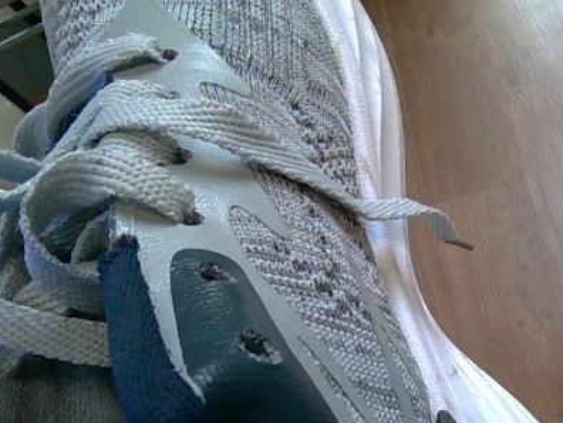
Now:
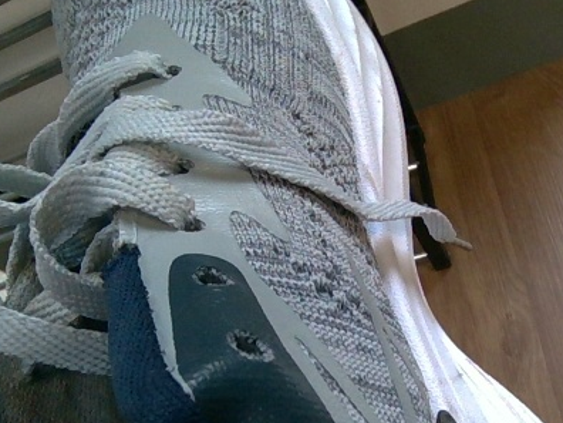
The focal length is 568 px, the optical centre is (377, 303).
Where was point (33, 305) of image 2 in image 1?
moved
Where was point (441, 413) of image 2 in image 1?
on the gripper
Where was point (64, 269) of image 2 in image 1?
moved
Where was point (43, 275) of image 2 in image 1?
moved
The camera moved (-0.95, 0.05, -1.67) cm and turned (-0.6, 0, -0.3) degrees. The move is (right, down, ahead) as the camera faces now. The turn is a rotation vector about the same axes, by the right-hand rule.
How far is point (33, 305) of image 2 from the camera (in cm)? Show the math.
In image 1: it moved, so can't triangulate
Estimated depth ≈ 9.2 cm
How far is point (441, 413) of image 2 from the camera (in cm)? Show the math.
In image 1: it moves with the camera, so can't triangulate
Estimated depth ≈ 8.8 cm
